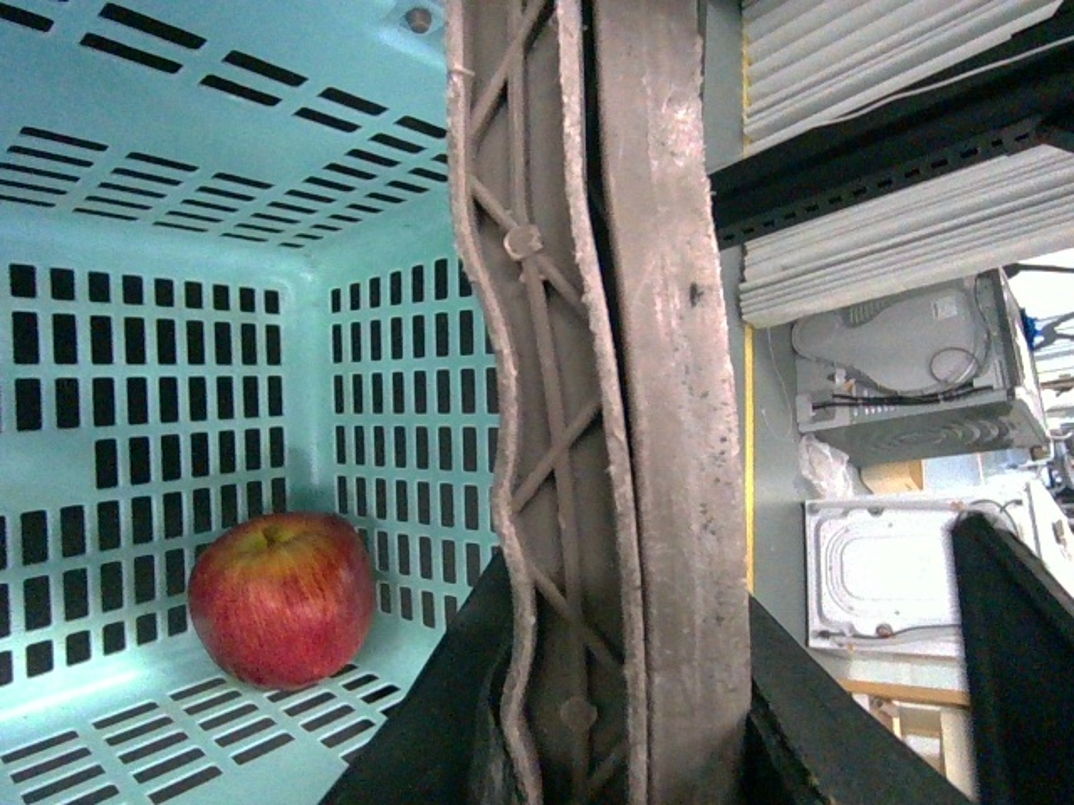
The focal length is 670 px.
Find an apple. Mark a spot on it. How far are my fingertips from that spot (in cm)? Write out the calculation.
Where the fingertips would meet: at (596, 550), depth: about 10.2 cm
Apple: at (281, 587), depth: about 28.7 cm
Forward = object depth - fingertip depth = 28.7 - 10.2 = 18.5 cm
Right of the fingertips: about -11.9 cm
Down from the fingertips: about 5.5 cm
Total distance = sqrt(forward^2 + right^2 + down^2) = sqrt(18.5^2 + (-11.9)^2 + 5.5^2) = 22.7 cm
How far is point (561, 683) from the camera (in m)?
0.07
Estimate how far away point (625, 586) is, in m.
0.07
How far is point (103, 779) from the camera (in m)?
0.24
